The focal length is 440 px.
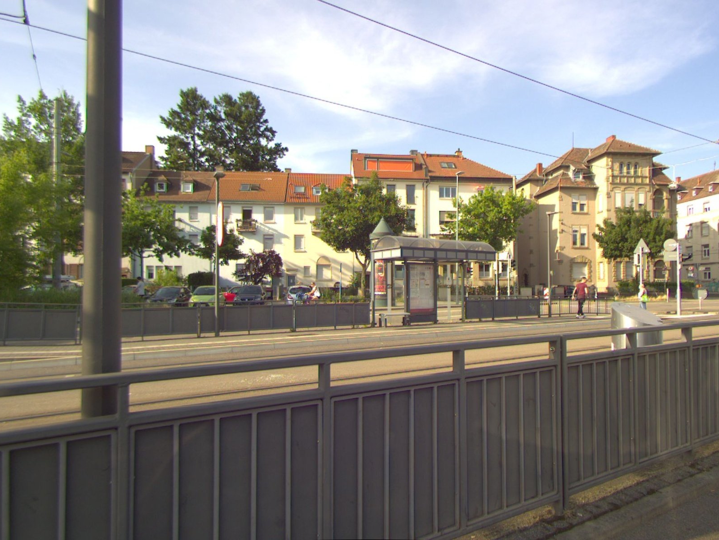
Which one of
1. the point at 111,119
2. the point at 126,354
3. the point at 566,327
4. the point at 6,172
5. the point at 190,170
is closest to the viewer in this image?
the point at 111,119

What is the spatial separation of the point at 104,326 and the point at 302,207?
37.8 meters

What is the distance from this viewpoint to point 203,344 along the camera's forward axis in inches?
395

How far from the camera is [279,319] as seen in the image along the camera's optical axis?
45.6 ft

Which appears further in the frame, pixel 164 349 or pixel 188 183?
pixel 188 183

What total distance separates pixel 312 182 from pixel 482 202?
64.6 feet

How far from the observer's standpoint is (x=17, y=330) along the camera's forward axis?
10776 millimetres

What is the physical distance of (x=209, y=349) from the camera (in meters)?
10.1

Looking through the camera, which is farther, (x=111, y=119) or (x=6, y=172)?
(x=6, y=172)

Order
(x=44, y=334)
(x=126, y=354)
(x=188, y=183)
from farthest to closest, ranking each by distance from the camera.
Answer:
(x=188, y=183)
(x=44, y=334)
(x=126, y=354)

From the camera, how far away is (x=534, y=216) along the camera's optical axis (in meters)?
55.9

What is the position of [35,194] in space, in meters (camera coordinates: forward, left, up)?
(21.86, 15.62, 3.51)

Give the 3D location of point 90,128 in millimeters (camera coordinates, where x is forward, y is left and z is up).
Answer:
(1370, 814, 410)

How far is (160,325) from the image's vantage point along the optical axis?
12276 mm

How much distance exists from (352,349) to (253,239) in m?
39.8

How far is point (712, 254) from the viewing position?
6417 centimetres

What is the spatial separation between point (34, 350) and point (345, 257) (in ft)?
132

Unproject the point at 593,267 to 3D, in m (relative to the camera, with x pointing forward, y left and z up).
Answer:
(50.96, -27.39, 0.34)

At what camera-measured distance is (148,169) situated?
5112 cm

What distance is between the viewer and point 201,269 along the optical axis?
140 ft

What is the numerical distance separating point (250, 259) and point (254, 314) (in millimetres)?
28993

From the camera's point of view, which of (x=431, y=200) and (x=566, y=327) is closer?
(x=566, y=327)

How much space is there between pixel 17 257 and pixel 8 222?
197 centimetres
